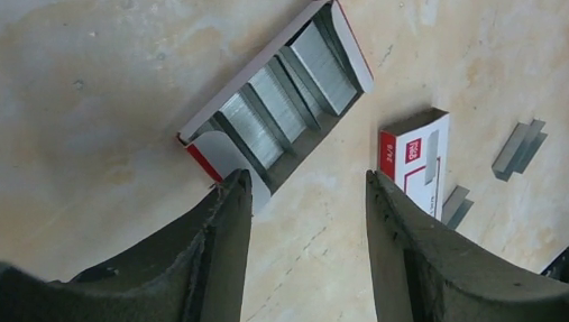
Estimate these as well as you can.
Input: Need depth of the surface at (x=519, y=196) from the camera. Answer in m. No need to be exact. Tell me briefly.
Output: Depth: 0.33 metres.
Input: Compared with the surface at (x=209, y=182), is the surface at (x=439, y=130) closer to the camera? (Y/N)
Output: N.
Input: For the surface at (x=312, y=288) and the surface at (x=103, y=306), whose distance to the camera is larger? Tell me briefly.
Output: That's the surface at (x=312, y=288).
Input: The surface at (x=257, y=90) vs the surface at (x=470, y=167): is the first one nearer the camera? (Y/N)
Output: Y.
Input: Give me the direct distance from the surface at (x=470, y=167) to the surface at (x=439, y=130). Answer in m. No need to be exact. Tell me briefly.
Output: They're about 0.07 metres apart.
